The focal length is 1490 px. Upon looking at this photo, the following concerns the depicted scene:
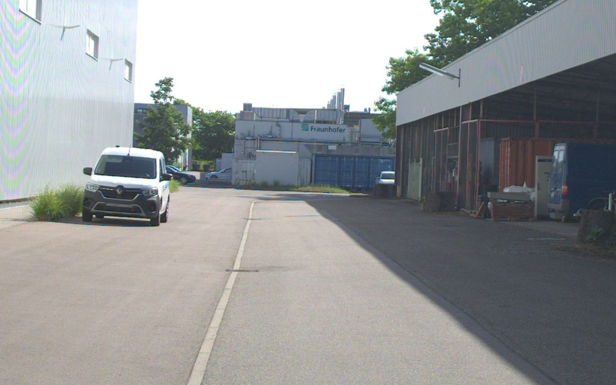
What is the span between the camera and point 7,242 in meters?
25.0

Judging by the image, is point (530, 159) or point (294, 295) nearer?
point (294, 295)

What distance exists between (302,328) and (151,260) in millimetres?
9420

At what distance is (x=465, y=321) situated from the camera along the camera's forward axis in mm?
14904

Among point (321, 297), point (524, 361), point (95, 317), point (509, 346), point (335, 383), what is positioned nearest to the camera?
point (335, 383)

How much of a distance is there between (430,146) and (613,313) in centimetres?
5716

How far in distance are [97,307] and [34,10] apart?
28776 millimetres

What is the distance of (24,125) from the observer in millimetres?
42051

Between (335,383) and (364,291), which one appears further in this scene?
(364,291)

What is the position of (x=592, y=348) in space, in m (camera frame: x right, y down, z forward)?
(2.47, 1.34, 12.93)

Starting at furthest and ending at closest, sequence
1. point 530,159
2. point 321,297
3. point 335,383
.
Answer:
point 530,159 > point 321,297 > point 335,383

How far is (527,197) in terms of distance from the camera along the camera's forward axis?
145ft

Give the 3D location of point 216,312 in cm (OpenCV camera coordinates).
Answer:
(-97, 126, 1579)

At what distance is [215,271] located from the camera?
22142 mm

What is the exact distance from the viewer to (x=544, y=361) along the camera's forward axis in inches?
473

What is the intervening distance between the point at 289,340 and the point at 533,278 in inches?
321

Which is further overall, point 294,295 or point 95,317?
point 294,295

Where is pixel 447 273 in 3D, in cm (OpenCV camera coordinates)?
(204, 117, 2172)

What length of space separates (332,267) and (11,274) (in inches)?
242

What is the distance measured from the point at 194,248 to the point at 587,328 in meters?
13.7

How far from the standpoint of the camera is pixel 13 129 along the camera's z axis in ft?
133

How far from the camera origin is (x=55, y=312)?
47.6 ft

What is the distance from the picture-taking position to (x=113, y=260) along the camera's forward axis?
22548mm
